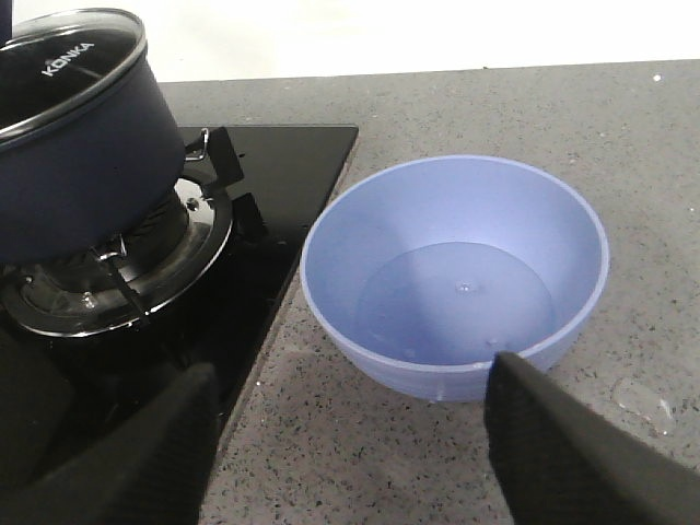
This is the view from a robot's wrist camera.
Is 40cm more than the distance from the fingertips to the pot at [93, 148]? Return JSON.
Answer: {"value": true}
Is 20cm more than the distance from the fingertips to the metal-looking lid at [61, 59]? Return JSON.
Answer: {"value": false}
